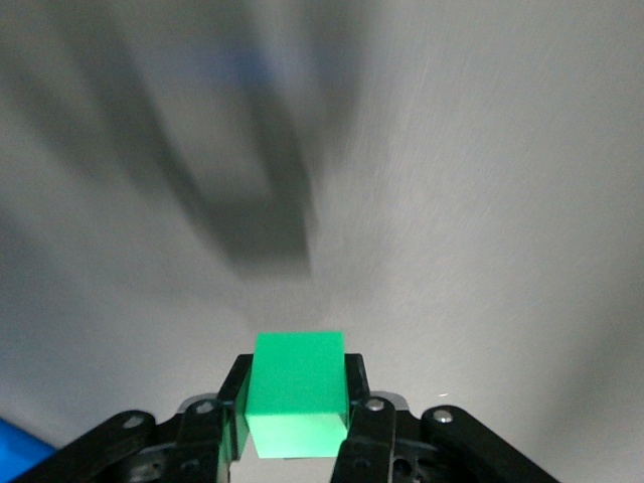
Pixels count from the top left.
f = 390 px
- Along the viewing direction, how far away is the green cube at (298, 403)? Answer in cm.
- The green cube at (298, 403) sits about 13.1 cm away.
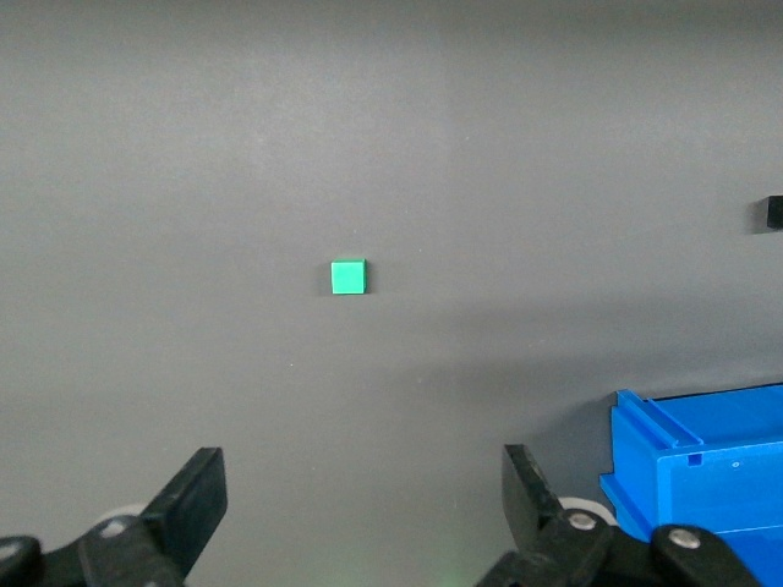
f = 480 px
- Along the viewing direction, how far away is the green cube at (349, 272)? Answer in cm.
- The green cube at (349, 272) sits about 53.7 cm away.
